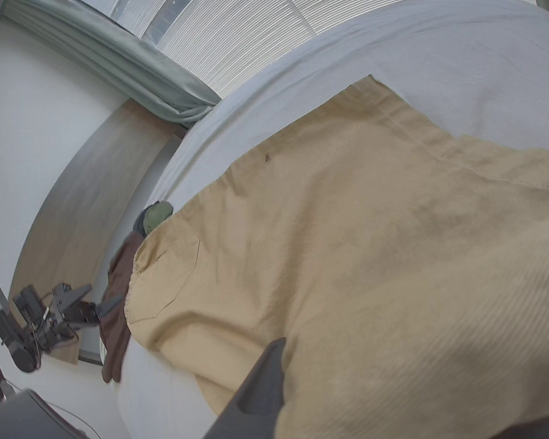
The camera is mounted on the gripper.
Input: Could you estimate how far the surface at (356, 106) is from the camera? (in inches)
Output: About 5.9 inches
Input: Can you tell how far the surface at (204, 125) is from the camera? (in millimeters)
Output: About 879 millimeters
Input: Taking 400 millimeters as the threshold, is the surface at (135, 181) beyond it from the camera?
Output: Yes
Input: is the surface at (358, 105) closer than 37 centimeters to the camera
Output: Yes
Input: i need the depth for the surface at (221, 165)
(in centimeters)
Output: About 36.0 centimeters
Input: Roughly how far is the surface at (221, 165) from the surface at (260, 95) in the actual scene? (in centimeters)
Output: About 25.8 centimeters
